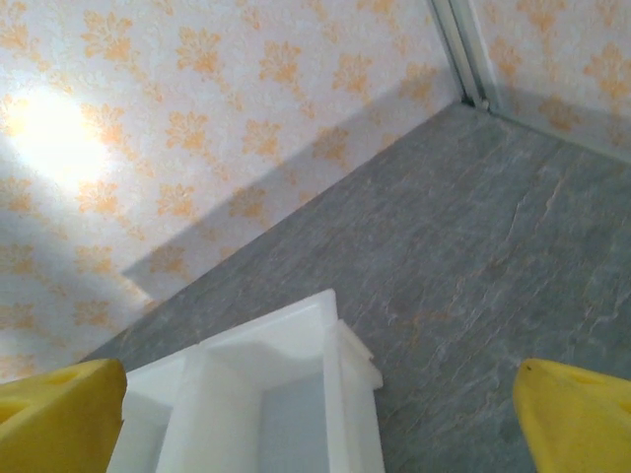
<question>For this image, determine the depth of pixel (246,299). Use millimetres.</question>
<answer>Estimated at 447 millimetres.</answer>
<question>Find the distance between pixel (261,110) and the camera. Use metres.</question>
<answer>It's about 0.488 metres away.</answer>
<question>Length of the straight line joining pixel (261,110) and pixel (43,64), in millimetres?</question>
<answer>Close to 236 millimetres.</answer>
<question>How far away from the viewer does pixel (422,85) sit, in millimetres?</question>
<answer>The depth is 525 millimetres.</answer>
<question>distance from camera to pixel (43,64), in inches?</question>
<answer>Pixel (43,64) sits about 16.0 inches away.</answer>
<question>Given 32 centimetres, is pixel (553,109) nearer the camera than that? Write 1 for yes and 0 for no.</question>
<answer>0</answer>
